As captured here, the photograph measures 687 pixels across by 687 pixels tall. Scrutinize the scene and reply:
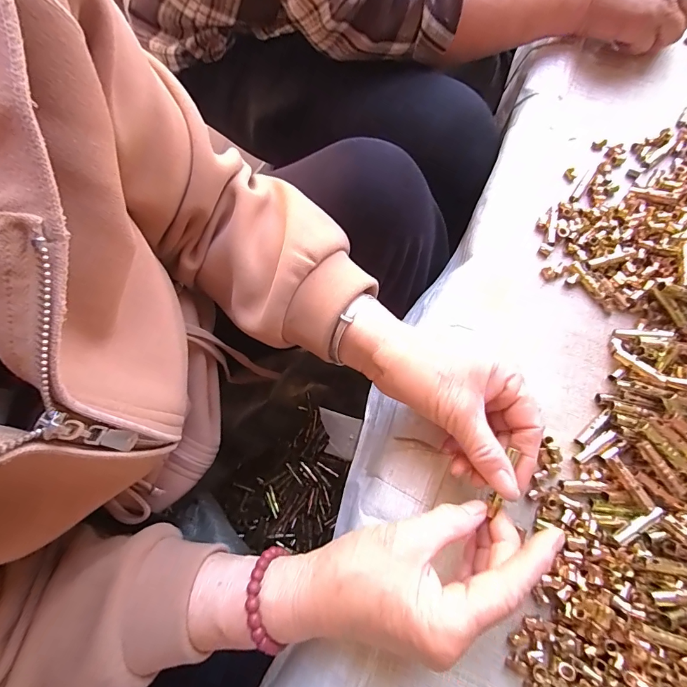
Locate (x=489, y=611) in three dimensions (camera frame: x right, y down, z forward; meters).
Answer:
(0.074, 0.135, 0.201)

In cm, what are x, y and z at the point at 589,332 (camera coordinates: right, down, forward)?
(20.6, -0.9, 33.3)

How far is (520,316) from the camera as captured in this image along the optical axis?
0.35 metres

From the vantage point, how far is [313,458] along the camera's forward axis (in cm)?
62.5

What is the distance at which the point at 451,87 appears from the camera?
15.57 inches

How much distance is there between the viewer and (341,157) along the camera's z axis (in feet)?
1.06

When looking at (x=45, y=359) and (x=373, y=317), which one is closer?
(x=45, y=359)

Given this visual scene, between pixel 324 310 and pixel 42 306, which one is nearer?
pixel 42 306

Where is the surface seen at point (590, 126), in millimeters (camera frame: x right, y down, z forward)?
(241, -212, 388)

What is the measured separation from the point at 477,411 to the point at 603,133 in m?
0.33

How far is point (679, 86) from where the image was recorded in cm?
40.5

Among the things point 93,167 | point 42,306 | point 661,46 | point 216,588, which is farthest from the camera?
point 661,46

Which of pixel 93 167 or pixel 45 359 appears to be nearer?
pixel 45 359

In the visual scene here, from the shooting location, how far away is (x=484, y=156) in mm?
402

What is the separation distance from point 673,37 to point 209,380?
555 mm

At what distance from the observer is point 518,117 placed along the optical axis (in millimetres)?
402

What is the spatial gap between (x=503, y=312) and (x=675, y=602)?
22.6cm

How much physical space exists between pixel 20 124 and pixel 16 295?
0.05 meters

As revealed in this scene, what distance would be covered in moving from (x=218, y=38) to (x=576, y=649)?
0.69 meters

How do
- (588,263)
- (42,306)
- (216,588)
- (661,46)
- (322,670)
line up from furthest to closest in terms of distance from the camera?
(661,46) → (588,263) → (322,670) → (216,588) → (42,306)

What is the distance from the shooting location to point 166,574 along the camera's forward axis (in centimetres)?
26.4

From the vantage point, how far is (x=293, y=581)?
23.1 centimetres

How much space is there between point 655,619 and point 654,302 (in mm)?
229
